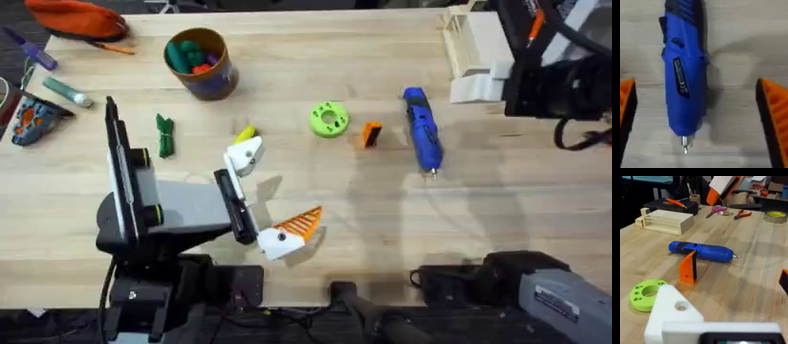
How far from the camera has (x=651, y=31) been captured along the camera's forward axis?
36.7 centimetres

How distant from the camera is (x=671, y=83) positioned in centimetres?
32.8

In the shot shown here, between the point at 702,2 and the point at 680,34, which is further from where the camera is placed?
the point at 702,2

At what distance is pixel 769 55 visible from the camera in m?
0.36

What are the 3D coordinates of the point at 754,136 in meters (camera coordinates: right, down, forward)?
(0.066, 0.069, 0.367)

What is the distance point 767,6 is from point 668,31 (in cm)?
13.3

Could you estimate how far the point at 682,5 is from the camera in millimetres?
326

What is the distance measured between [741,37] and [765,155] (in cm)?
15.8

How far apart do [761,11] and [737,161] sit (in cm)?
20.0

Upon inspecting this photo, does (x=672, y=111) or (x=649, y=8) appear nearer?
(x=672, y=111)

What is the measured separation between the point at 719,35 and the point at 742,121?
0.387 feet

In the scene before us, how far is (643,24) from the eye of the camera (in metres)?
0.37

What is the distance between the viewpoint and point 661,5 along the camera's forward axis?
0.36 meters

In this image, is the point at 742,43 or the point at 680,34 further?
the point at 742,43

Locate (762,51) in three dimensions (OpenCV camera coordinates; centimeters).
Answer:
(7.6, -4.3, 36.0)

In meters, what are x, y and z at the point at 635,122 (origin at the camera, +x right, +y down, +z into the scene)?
(-0.094, 0.053, 0.376)

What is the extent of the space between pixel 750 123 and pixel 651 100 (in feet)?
0.44

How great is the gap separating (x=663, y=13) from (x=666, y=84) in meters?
0.10

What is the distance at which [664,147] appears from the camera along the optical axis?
0.38m

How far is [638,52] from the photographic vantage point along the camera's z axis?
37.0cm

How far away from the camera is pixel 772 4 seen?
0.36 metres
